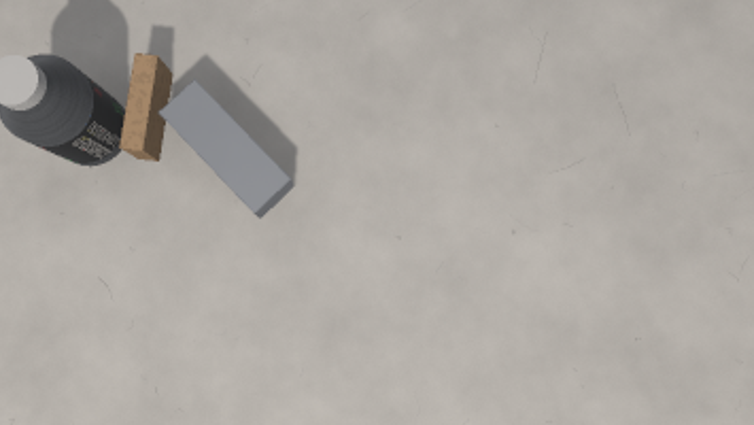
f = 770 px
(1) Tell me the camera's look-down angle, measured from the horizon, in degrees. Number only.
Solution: 84
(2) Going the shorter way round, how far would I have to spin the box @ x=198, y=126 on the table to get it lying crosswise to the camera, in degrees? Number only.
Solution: 46
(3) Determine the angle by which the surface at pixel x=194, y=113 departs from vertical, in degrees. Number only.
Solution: 90
